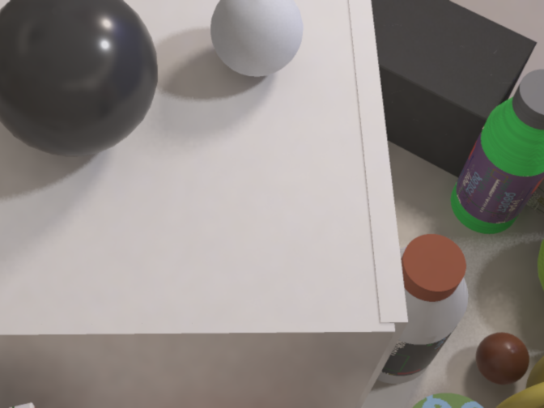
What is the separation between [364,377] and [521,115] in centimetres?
17.0

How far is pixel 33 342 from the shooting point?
32.6 centimetres

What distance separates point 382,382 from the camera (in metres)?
0.50

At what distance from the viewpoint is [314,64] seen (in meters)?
0.39

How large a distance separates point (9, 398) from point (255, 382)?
11.5 cm

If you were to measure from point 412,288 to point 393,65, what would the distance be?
0.551 ft

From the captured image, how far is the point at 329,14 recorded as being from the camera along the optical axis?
40.1 centimetres

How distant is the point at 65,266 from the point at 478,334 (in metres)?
0.28

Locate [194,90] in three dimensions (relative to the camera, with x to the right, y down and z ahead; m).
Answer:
(-0.034, -0.050, 0.376)

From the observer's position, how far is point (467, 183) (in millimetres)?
522

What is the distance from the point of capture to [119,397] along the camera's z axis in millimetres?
396

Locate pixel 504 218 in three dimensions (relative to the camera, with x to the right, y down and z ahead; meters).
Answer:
(0.142, 0.009, 0.529)

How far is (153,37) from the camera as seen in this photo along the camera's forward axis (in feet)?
1.27

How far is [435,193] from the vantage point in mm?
560
